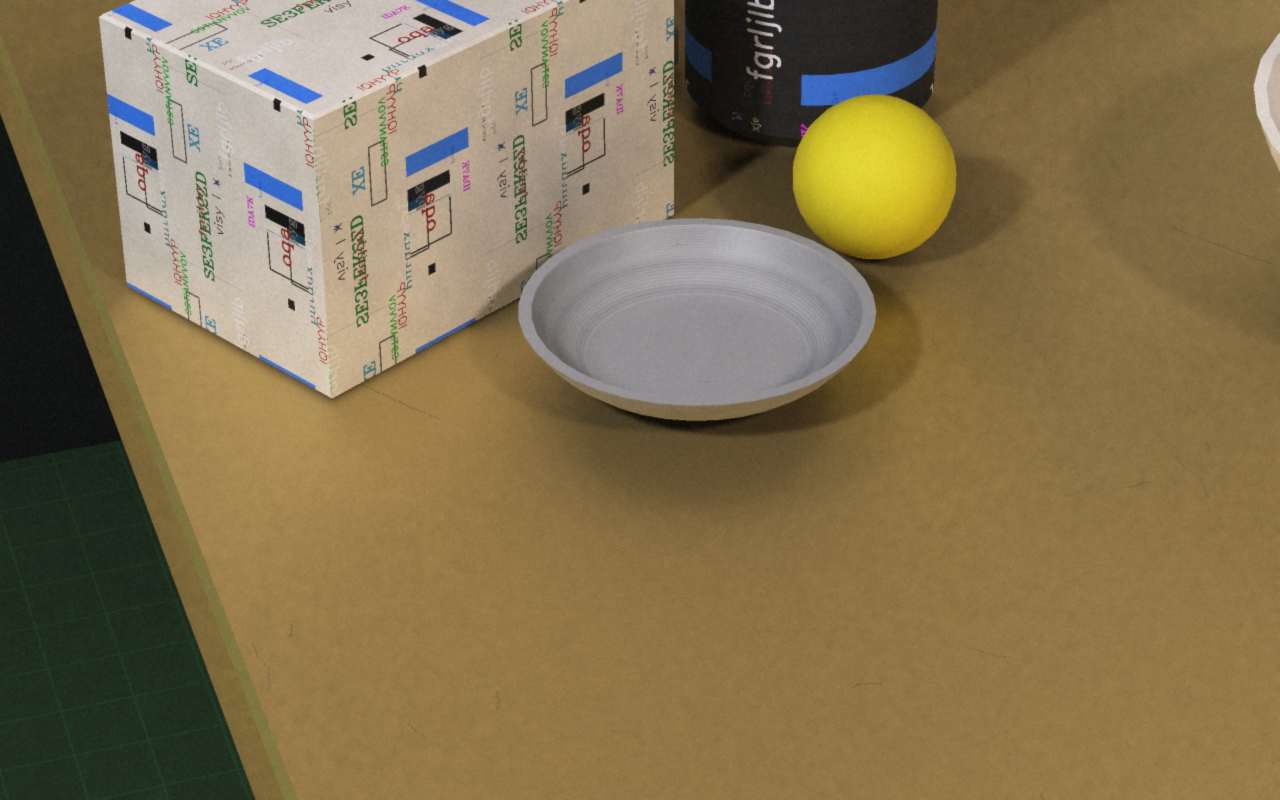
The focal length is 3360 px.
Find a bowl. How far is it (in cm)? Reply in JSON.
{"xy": [697, 317], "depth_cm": 79.4}
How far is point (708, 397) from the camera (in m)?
0.765
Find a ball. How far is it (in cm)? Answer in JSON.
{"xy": [874, 176], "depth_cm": 79.8}
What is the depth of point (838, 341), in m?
0.774
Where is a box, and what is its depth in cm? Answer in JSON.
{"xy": [376, 161], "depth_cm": 75.2}
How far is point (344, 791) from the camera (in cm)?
65.5
